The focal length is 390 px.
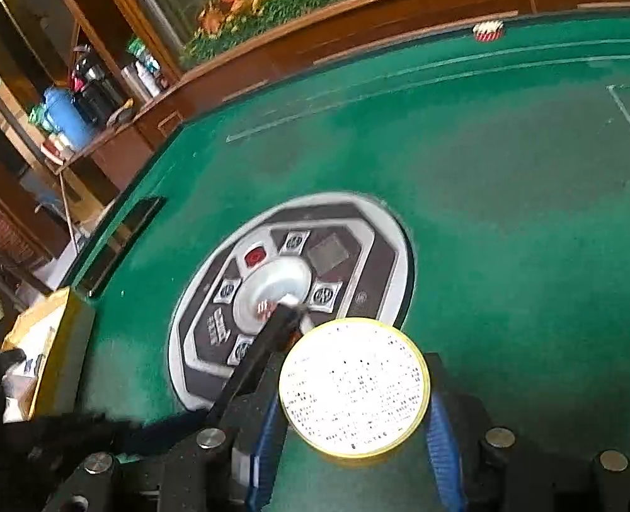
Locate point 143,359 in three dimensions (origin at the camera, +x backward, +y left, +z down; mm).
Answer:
(-287, 141, 83)

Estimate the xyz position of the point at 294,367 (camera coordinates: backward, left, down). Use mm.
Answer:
(-100, 6, 30)

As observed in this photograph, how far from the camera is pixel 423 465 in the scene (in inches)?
5.76

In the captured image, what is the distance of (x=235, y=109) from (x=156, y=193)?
198mm

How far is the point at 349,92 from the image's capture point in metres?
0.434

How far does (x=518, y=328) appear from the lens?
16.5 cm

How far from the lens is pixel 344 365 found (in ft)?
0.320

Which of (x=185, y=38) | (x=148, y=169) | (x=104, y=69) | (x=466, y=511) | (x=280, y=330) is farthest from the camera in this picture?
(x=104, y=69)

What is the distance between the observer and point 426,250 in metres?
0.225

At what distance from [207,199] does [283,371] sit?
346mm

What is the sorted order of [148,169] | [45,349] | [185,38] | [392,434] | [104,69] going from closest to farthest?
[392,434], [45,349], [148,169], [185,38], [104,69]

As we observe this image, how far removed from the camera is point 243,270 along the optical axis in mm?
296

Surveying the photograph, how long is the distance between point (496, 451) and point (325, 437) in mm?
40

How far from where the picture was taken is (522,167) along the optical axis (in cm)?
23.0

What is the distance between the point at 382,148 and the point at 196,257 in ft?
0.625

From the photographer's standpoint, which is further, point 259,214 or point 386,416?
point 259,214

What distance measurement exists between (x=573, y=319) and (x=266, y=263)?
8.24 inches

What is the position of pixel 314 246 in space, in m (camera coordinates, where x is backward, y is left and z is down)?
(-0.273, 0.000, -0.006)

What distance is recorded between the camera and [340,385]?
94mm

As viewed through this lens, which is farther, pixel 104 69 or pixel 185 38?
pixel 104 69

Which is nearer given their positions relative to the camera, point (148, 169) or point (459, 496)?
point (459, 496)

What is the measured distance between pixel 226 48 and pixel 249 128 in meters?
0.961

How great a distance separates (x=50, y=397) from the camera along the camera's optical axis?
265mm
